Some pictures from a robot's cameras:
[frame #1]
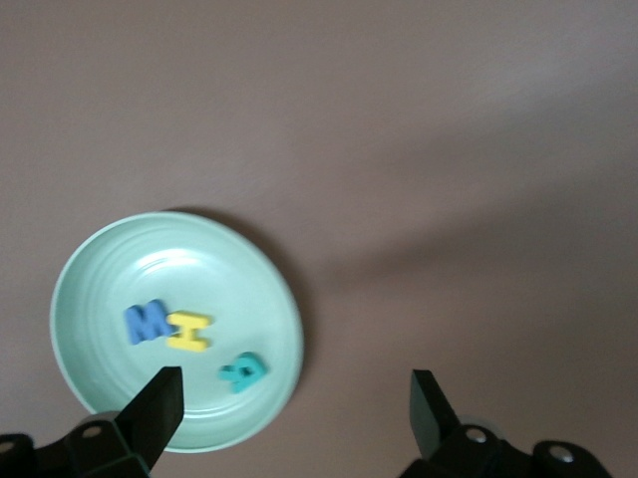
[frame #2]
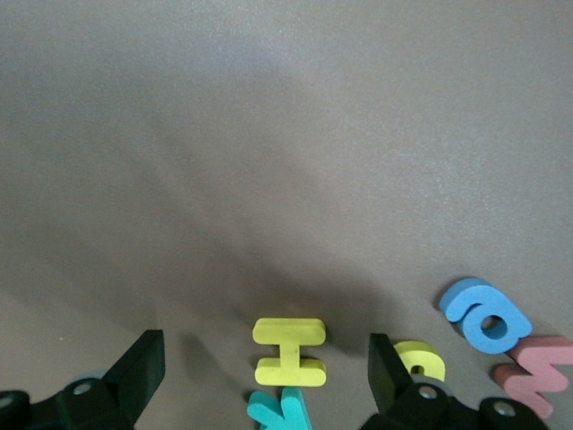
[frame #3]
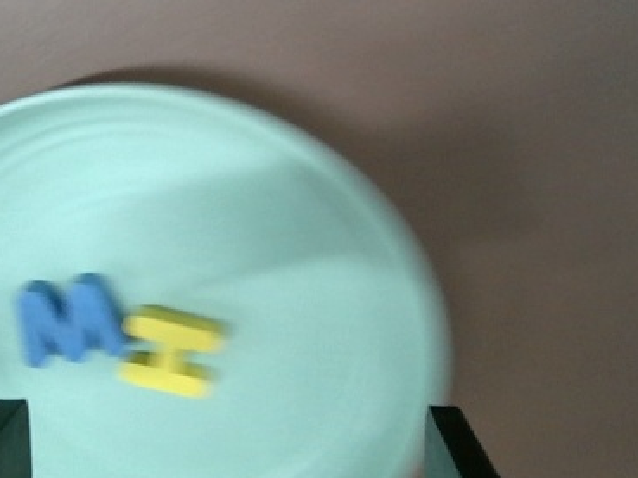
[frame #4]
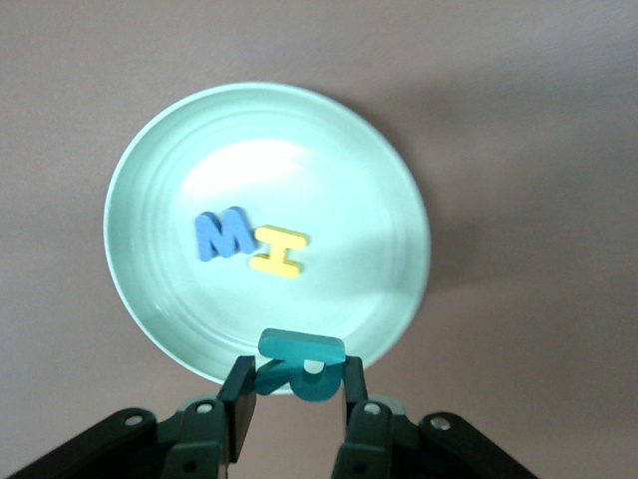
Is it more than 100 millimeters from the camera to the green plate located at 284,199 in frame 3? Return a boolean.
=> true
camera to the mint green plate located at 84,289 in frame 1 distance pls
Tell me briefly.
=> Close to 311 millimeters.
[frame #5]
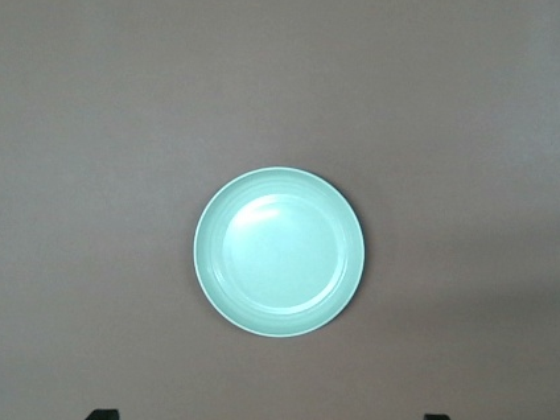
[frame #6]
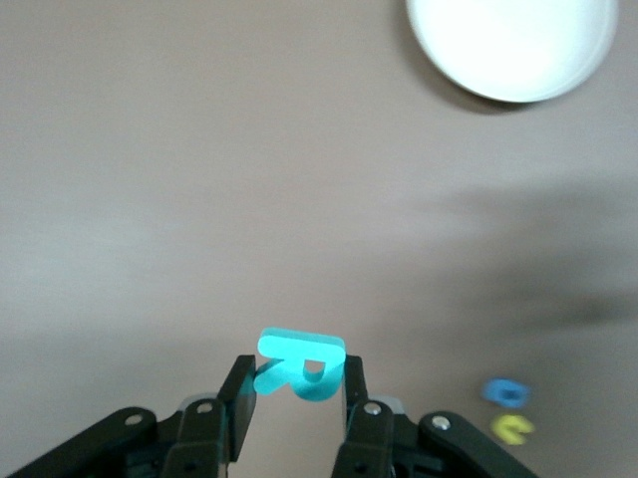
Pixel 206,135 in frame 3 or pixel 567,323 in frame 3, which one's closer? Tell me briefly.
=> Pixel 206,135 in frame 3 is nearer the lens.
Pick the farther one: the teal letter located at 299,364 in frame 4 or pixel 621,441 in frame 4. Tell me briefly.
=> It would be pixel 621,441 in frame 4.
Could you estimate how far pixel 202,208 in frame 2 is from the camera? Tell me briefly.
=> About 148 millimeters.
